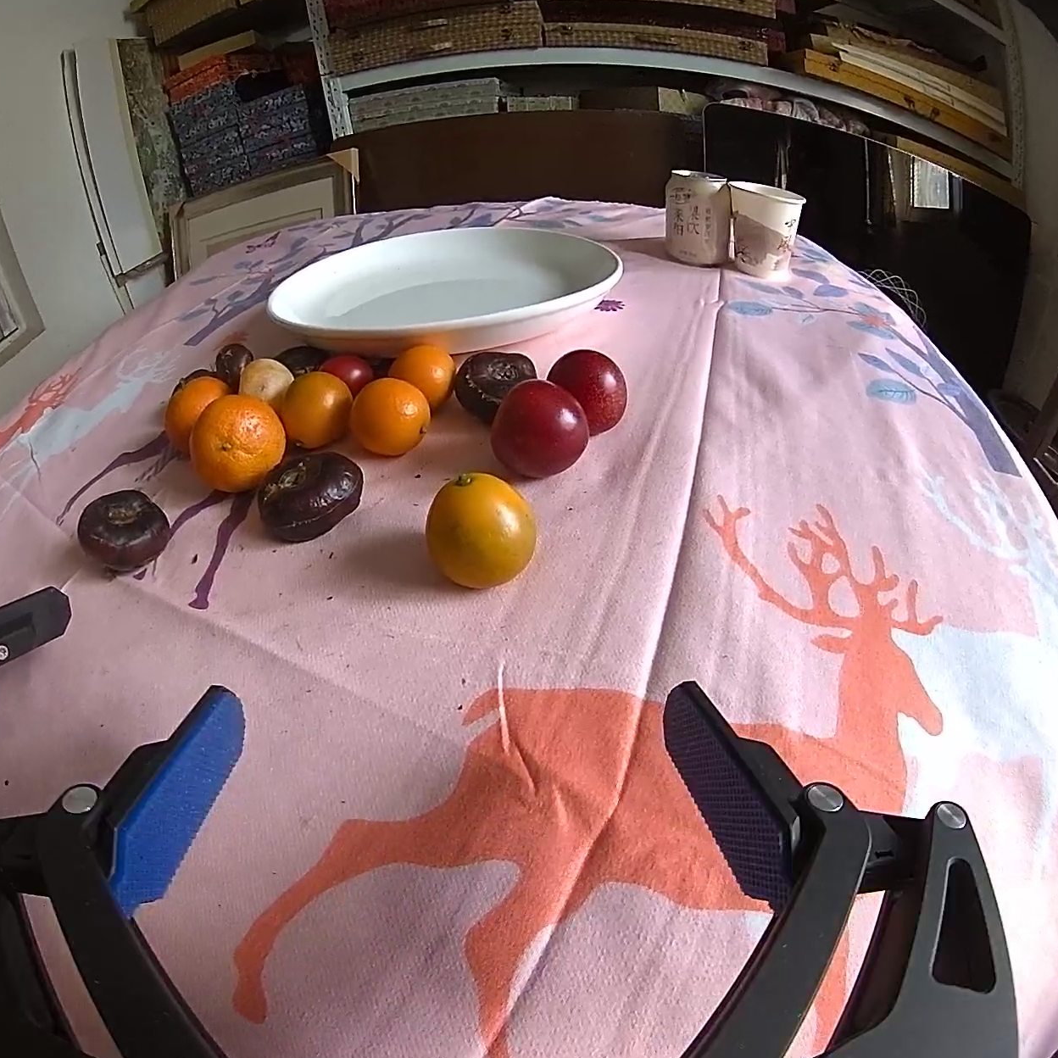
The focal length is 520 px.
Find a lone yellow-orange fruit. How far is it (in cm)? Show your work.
Pixel: (480, 531)
Opposite edges: (481, 472), (481, 589)
Apparent size = 589 - 472 = 117 px
Real size ~ 3.8 cm
Depth = focal length * real size / apparent size = 520 * 3.8 / 117 = 16.9 cm
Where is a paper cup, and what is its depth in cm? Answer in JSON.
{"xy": [764, 228], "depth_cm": 33.6}
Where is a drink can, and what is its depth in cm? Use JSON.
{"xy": [696, 217], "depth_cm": 37.0}
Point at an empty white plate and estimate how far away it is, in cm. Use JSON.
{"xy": [446, 292], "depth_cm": 37.8}
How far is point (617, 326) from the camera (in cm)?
31.5
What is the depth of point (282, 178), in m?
1.108
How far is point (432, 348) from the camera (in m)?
0.256
